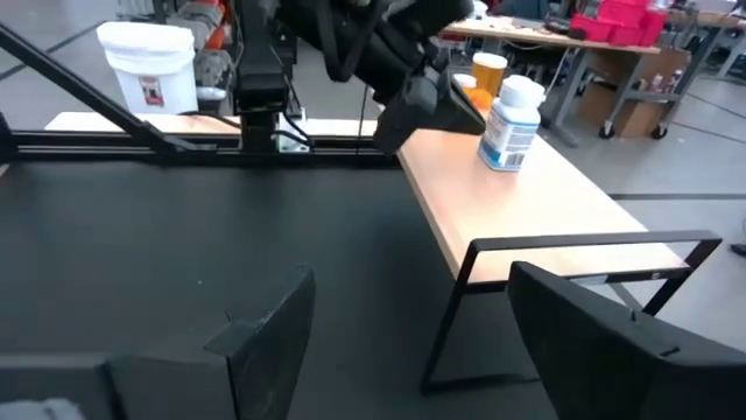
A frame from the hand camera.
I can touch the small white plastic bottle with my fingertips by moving 0.125 m to the right, 0.012 m up and 0.280 m forward.
